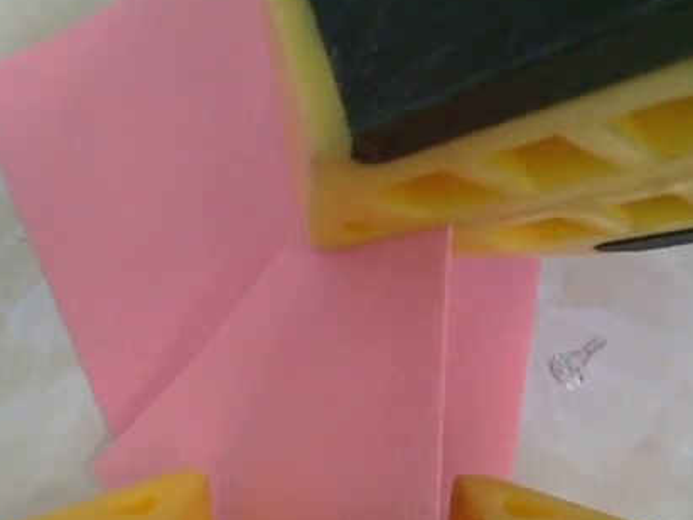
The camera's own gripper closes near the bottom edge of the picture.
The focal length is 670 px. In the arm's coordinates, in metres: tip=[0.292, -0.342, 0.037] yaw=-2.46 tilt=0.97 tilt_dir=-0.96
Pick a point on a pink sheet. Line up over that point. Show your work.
Pink sheet: pixel (147, 85)
Spot straight below the gripper: (331, 507)
Error right in the picture ≈ -0.040 m
Error up in the picture ≈ 0.092 m
Picture right, in the arm's axes = (cos(yaw), sin(yaw)) = (cos(-2.46), sin(-2.46)) = (-0.777, -0.630)
Picture up, in the arm's axes = (-sin(yaw), cos(yaw)) = (0.630, -0.777)
Move = error right * picture right + error up * picture up = -0.040 * (-0.777, -0.630) + 0.092 * (0.630, -0.777) = (0.089, -0.046) m
New position = tip + move = (0.292, -0.342) + (0.089, -0.046) = (0.381, -0.388) m
Distance to move = sqrt(0.089^2 + (-0.046)^2) = 0.100 m
Lined up to begin with (within 0.02 m)? 0.100 >= 0.02, so no
